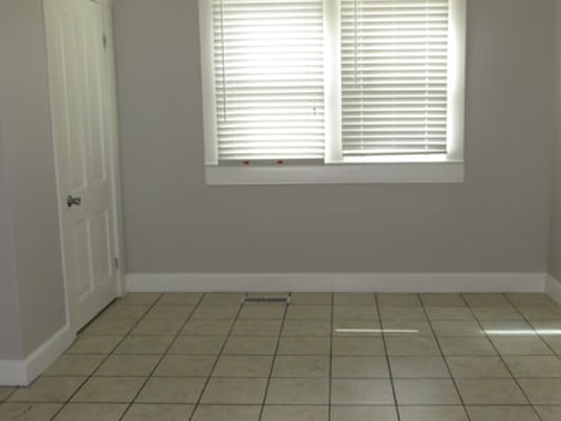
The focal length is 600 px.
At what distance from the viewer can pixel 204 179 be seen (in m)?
4.66

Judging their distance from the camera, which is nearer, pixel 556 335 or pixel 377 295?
pixel 556 335

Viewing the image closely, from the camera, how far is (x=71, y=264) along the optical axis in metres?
3.89

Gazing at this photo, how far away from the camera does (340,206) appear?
4602 millimetres

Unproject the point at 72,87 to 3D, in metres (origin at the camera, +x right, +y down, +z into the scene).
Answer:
(-1.31, -0.78, 3.88)

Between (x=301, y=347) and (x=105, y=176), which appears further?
(x=105, y=176)

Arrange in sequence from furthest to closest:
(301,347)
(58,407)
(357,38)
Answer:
1. (357,38)
2. (301,347)
3. (58,407)

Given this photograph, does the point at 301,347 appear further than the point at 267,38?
No

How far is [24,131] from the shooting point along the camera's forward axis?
3289 mm

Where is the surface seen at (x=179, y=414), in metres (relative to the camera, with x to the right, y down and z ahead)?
(-0.48, 0.98, 2.95)

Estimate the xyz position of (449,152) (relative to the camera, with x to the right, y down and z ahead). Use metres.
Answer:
(1.27, -0.44, 4.46)

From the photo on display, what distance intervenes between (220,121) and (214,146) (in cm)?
20

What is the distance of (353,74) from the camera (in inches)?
175

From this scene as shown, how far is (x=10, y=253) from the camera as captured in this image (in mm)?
3185

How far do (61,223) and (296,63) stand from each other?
2000 millimetres

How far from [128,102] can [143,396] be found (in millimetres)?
2347

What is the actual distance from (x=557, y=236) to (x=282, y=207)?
204 cm

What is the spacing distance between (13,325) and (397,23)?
125 inches

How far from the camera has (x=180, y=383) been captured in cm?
327

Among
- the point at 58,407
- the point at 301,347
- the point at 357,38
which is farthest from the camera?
the point at 357,38

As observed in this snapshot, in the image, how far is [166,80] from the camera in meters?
4.58

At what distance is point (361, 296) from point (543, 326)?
4.30 feet

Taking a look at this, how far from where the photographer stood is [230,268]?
476cm
